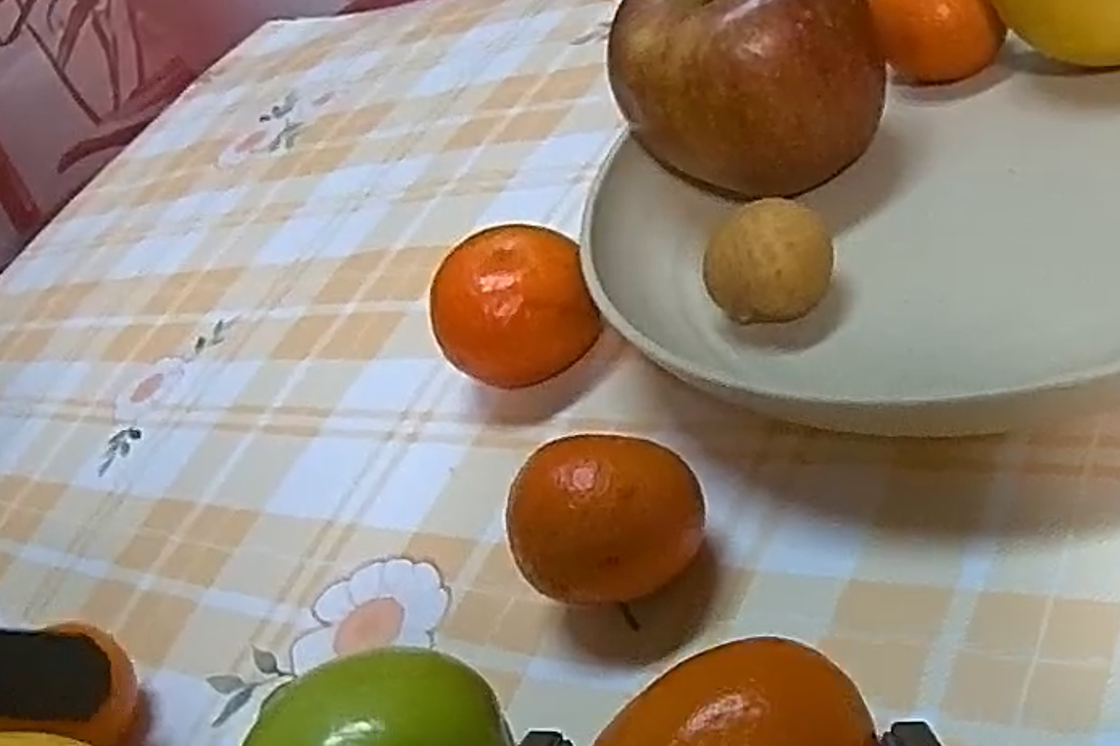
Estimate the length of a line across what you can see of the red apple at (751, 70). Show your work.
Real size ~ 6.1 cm
Edge pixels: (621, 108), (874, 35)
Apparent size = sqrt((874 - 621)**2 + (108 - 35)**2) = 263 px
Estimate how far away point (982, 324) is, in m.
0.238
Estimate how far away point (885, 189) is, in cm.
28.1
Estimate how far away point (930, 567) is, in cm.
20.5
